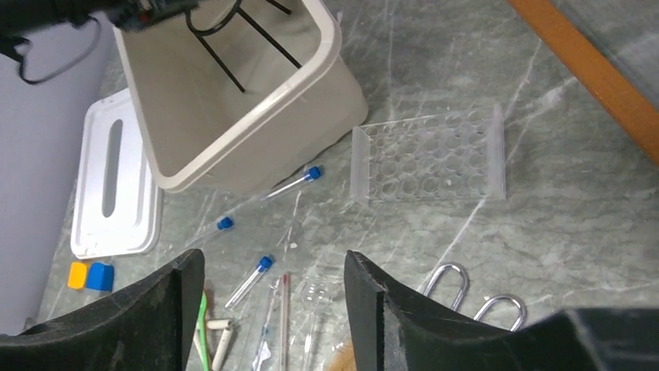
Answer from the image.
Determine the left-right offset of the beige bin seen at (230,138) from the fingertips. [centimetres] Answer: left by 4.4
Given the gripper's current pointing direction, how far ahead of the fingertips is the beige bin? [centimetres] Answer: 17.3
